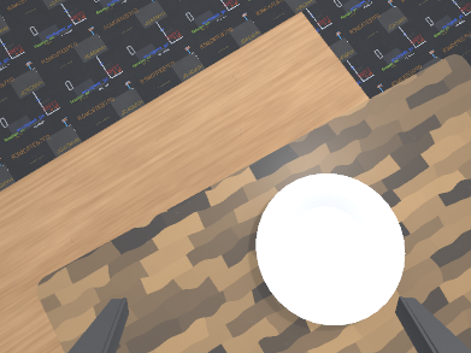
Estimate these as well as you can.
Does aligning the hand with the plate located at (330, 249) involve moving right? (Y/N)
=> Y
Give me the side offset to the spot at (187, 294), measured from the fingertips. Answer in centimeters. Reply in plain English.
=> 5.5 centimeters left, roughly.
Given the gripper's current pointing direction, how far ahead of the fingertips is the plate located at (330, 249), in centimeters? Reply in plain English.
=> 24.8 centimeters or so.
